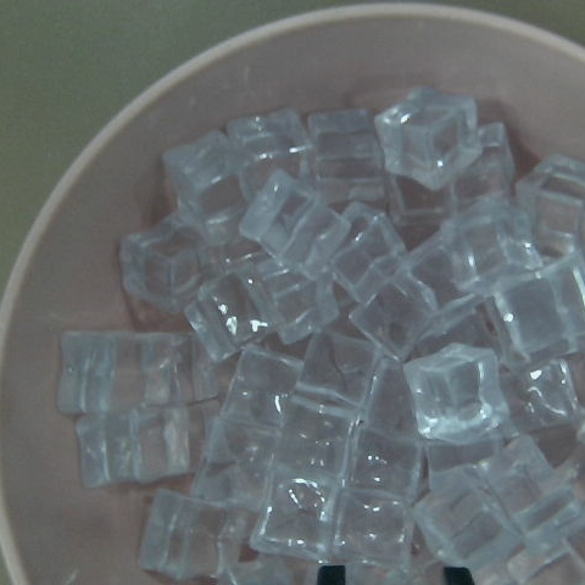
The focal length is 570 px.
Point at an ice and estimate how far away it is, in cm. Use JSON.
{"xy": [429, 139], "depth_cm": 17.1}
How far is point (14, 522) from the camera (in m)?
0.14
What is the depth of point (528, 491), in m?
0.18
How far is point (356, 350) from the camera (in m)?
0.19
